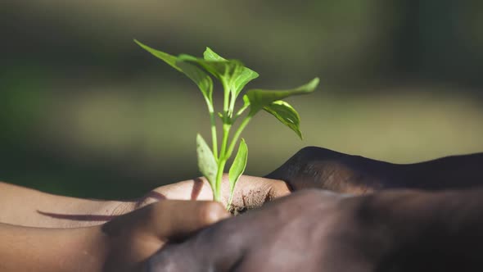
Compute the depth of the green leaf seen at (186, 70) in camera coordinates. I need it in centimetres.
The camera is 58.7 centimetres from the green leaf seen at (186, 70).

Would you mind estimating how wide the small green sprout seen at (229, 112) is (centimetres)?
10.0 centimetres wide.

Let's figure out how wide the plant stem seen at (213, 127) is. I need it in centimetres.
Looks like 0.3 centimetres.

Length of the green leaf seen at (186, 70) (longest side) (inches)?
It's about 2.3 inches long.

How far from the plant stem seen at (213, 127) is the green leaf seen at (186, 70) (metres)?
Estimated: 0.039 metres.

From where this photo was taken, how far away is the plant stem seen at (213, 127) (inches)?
23.3 inches.

